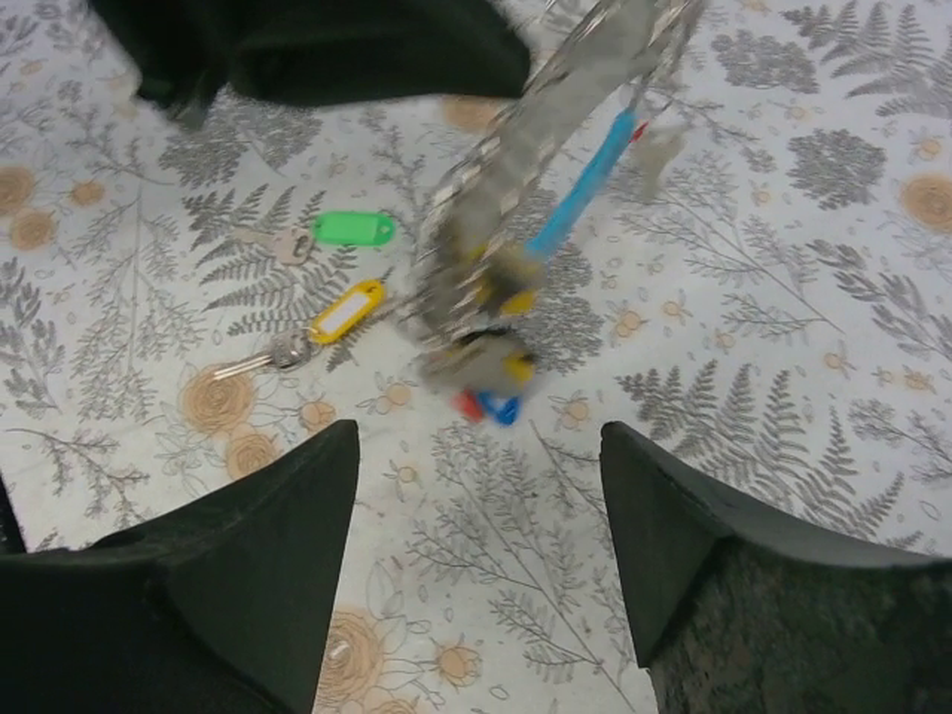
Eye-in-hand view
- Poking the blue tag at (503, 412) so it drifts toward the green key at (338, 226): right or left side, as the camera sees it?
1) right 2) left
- 1
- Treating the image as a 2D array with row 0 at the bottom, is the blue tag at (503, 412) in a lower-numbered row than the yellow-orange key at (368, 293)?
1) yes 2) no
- 1
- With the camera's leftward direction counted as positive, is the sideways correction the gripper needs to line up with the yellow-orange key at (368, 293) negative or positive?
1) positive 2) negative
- 1
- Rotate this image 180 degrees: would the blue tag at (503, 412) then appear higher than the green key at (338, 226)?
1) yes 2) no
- 1
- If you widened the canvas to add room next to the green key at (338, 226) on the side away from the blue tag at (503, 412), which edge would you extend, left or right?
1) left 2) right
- 1
